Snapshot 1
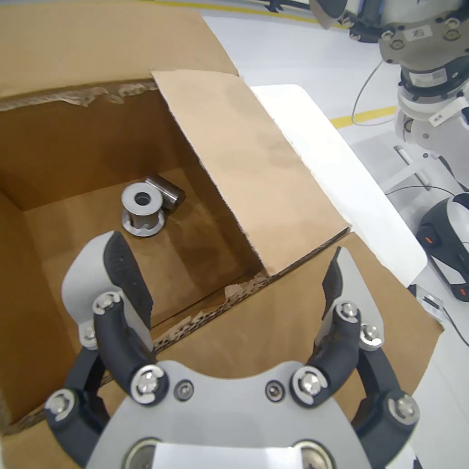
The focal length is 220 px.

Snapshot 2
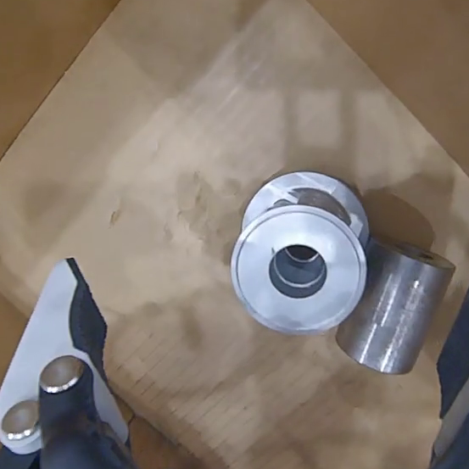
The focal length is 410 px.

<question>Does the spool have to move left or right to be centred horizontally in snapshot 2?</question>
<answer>left</answer>
